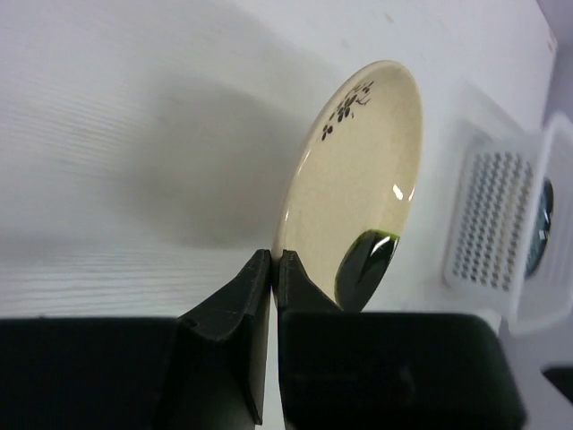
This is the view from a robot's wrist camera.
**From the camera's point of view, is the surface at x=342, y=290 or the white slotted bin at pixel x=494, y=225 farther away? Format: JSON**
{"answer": "white slotted bin at pixel x=494, y=225"}

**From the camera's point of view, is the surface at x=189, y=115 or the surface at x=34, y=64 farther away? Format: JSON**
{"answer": "surface at x=189, y=115"}

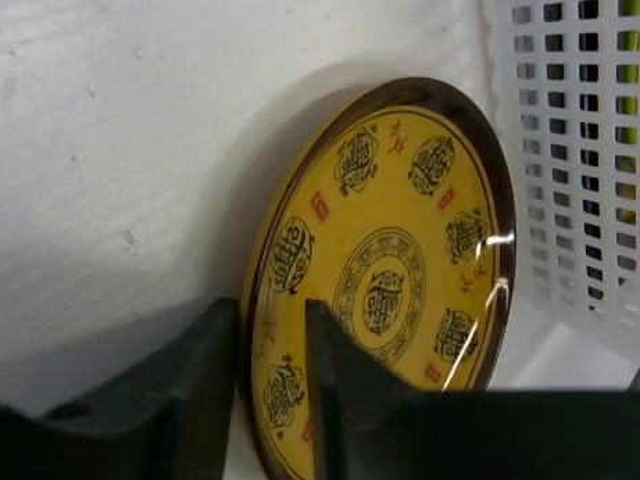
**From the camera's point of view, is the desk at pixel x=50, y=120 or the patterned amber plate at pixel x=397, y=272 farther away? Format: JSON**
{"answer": "patterned amber plate"}

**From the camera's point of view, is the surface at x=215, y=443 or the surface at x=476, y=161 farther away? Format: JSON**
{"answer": "surface at x=476, y=161"}

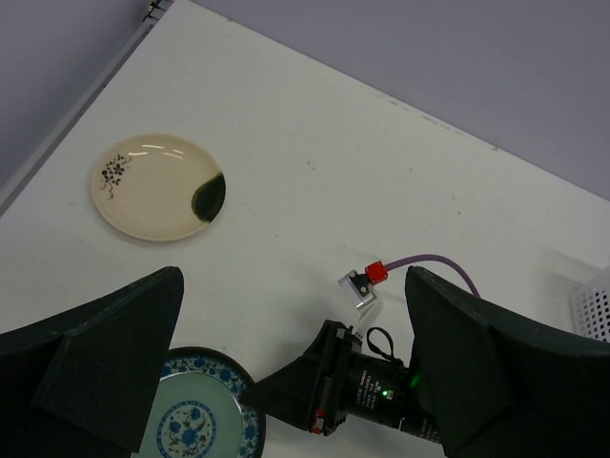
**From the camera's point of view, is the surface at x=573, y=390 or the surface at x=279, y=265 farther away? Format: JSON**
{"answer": "surface at x=279, y=265"}

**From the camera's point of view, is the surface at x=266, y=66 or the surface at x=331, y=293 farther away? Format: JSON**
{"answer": "surface at x=266, y=66"}

